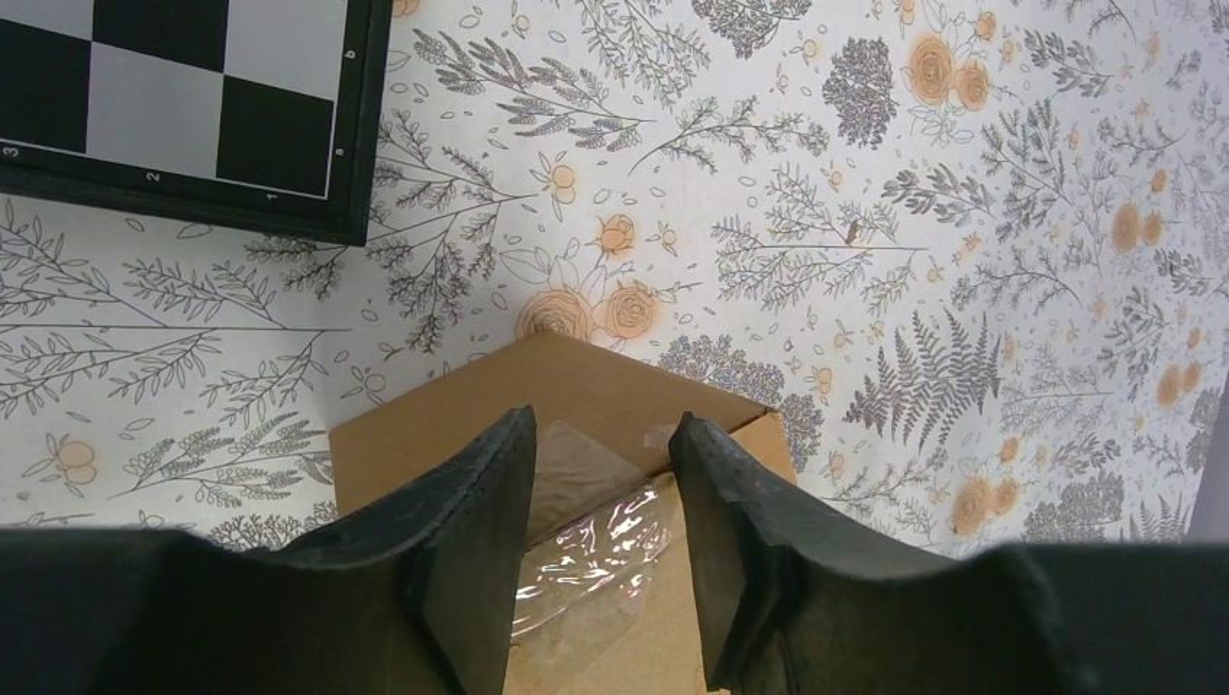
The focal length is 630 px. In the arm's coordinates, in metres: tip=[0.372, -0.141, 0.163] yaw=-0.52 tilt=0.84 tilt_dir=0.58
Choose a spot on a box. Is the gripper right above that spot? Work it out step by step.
Box: at (607, 401)
Spot straight below the gripper: (461, 350)
Error right in the image ~ 0.027 m
Error up in the image ~ -0.007 m
Image right, in the arm's axes = (cos(yaw), sin(yaw)) = (cos(-0.52), sin(-0.52)) = (0.868, -0.497)
Image up, in the arm's axes = (-sin(yaw), cos(yaw)) = (0.497, 0.868)
Move = error right * image right + error up * image up = 0.027 * (0.868, -0.497) + (-0.007) * (0.497, 0.868) = (0.020, -0.019) m
New position = tip + move = (0.372, -0.141) + (0.020, -0.019) = (0.392, -0.160) m
Length of the move = sqrt(0.020**2 + (-0.019)**2) = 0.028 m
Lined up (within 0.02 m)? 0.028 >= 0.02, so no
